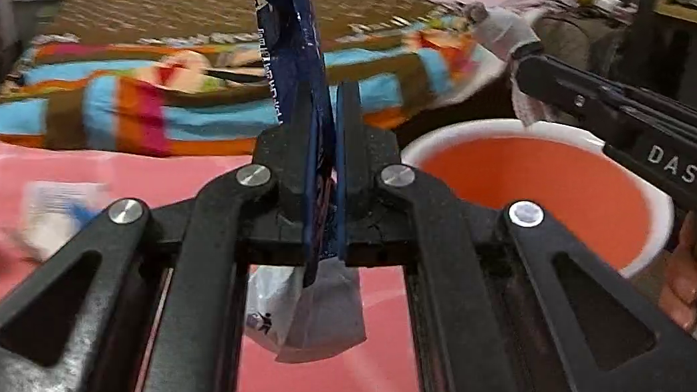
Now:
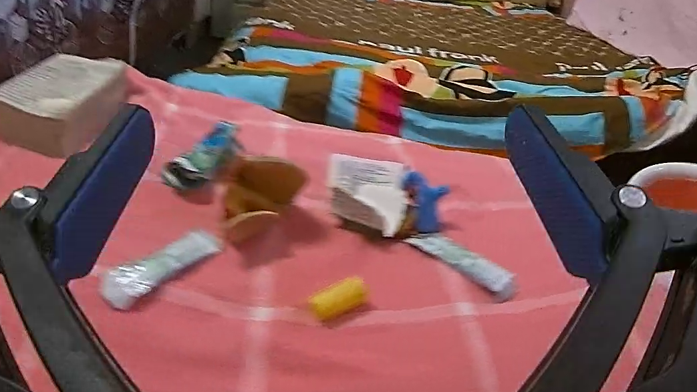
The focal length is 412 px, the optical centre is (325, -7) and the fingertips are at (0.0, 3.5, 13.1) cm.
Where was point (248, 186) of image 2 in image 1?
out of view
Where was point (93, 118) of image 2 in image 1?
out of view
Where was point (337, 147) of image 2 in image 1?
[45, 174]
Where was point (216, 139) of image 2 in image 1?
out of view
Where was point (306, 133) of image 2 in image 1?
[22, 162]
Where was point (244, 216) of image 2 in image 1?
out of view
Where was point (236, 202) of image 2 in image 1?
out of view
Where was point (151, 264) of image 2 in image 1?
out of view
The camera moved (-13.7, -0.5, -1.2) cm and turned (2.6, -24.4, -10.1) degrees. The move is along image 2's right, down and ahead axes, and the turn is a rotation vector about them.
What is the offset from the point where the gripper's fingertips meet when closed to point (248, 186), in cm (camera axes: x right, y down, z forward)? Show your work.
Match in image 1: out of view, so can't triangulate
Estimated depth ≈ 22.2 cm
Right of the camera ≈ -4.6 cm
Down from the camera ≈ 11.4 cm
From the fingertips = (right, down, depth) − fingertips = (-4.6, 11.4, 22.2) − (0.0, 3.5, 13.1) = (-4.6, 7.9, 9.1) cm
Is that point where the fingertips would close? no
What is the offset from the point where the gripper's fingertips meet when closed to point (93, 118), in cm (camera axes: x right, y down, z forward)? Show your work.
Match in image 1: out of view, so can't triangulate
Estimated depth ≈ 29.4 cm
Right of the camera ≈ -19.4 cm
Down from the camera ≈ 10.5 cm
From the fingertips = (right, down, depth) − fingertips = (-19.4, 10.5, 29.4) − (0.0, 3.5, 13.1) = (-19.4, 7.0, 16.3) cm
Is that point where the fingertips would close? no
